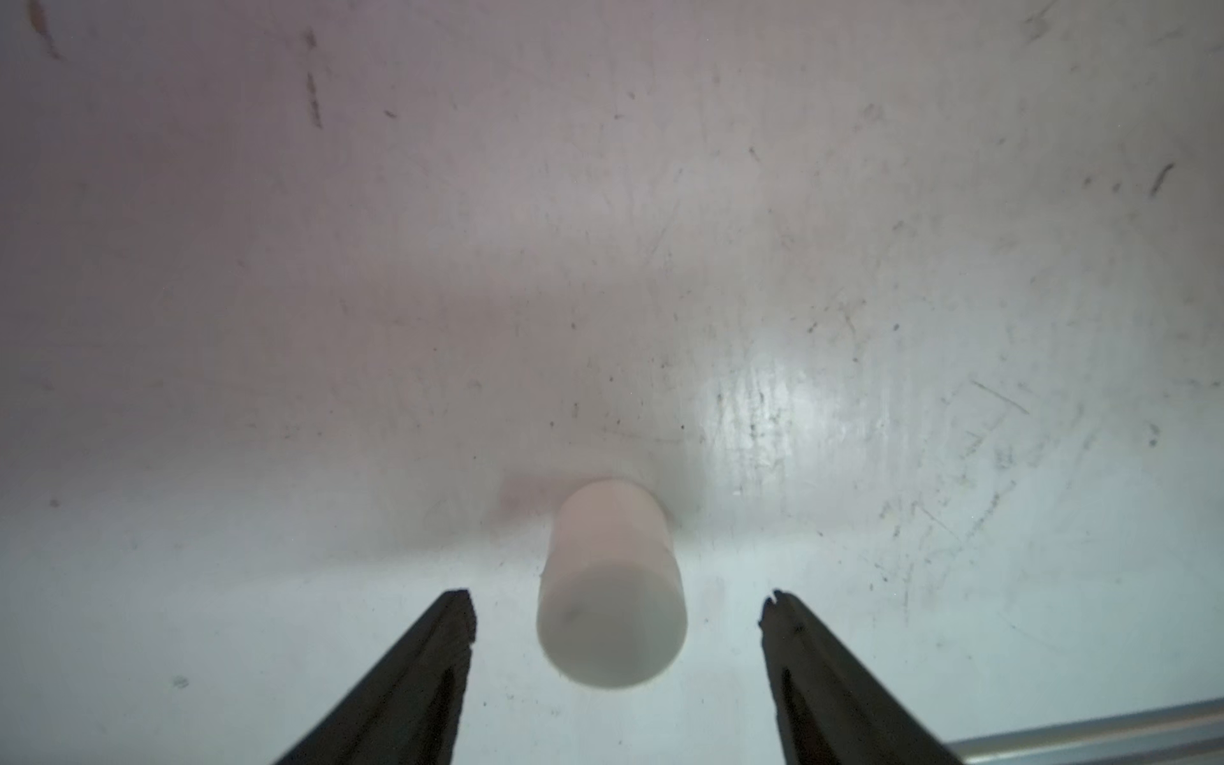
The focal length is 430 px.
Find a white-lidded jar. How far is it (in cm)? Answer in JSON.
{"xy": [609, 619], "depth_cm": 9.4}
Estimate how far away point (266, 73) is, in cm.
9.4
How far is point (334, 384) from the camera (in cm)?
11.1
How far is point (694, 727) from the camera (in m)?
0.14
